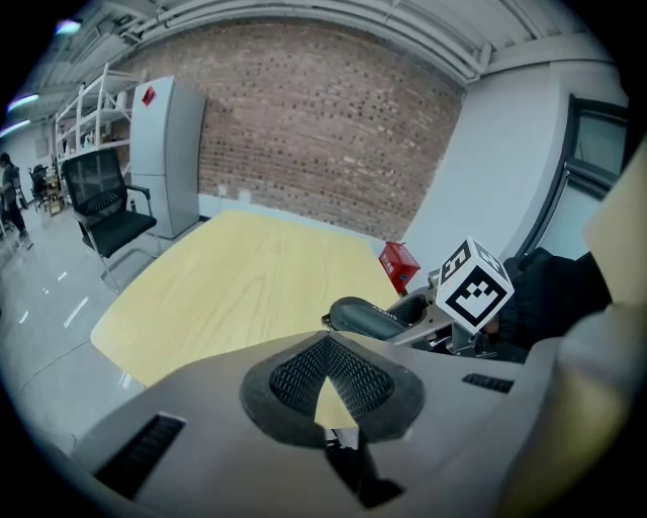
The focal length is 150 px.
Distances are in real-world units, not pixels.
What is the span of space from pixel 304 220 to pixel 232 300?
157.4cm

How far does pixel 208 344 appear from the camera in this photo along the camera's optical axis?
0.540 ft

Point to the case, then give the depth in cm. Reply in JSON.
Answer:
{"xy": [366, 316], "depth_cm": 21.3}

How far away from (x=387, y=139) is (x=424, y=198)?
80.6 centimetres

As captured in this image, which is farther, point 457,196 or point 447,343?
point 457,196

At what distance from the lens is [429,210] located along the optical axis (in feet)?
4.837

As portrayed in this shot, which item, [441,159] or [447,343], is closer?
[447,343]

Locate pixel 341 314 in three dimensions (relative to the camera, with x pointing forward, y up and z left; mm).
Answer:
(222, -88, -23)

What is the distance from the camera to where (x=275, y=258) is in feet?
1.195

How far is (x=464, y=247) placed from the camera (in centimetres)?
14.5

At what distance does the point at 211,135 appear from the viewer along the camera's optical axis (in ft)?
3.655

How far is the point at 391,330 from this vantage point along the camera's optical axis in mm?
198

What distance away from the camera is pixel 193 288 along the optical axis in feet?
0.730

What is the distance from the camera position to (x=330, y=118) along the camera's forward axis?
1.138 meters

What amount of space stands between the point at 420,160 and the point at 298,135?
1.279 metres

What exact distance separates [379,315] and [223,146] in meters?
1.945

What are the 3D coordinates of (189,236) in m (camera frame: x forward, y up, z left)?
(0.331, 0.054, 0.368)

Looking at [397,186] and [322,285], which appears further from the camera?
[397,186]
